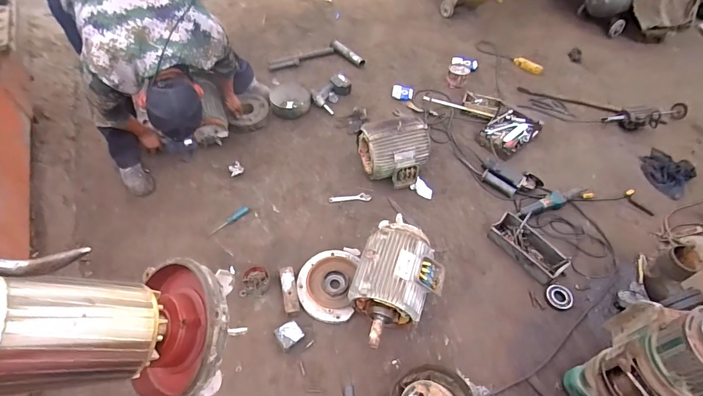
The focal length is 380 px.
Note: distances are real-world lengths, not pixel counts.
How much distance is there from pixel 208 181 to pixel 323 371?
0.972 m

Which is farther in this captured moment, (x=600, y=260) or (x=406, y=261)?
(x=600, y=260)

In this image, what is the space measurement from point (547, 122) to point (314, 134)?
1.289 metres

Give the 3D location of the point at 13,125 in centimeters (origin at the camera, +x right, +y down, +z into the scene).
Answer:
(-127.3, -27.4, 143.9)

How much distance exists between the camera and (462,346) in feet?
4.401

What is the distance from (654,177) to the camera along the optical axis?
6.214 feet

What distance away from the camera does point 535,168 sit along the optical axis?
183.9 cm

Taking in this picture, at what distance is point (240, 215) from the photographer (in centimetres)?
166.0

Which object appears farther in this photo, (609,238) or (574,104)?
(574,104)

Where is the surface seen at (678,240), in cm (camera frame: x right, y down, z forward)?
(139.8, 18.1, 163.4)

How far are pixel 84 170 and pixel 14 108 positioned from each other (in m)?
0.351

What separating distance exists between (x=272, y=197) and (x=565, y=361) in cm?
129.9

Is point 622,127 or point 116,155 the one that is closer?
point 116,155

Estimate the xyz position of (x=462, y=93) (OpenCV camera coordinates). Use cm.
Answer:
(61.5, -58.3, 212.4)

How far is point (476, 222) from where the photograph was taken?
1650 millimetres

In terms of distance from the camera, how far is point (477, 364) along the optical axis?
131.3cm

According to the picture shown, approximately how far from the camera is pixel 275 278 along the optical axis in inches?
58.98

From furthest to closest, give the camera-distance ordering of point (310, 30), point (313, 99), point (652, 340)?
1. point (310, 30)
2. point (313, 99)
3. point (652, 340)

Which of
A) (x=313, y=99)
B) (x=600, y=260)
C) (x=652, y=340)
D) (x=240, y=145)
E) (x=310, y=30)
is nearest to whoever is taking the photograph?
(x=652, y=340)

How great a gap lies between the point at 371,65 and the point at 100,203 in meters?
1.589

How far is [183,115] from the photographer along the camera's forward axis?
1.274 meters

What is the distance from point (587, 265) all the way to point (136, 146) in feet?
6.669

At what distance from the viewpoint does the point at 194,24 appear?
1.240 m
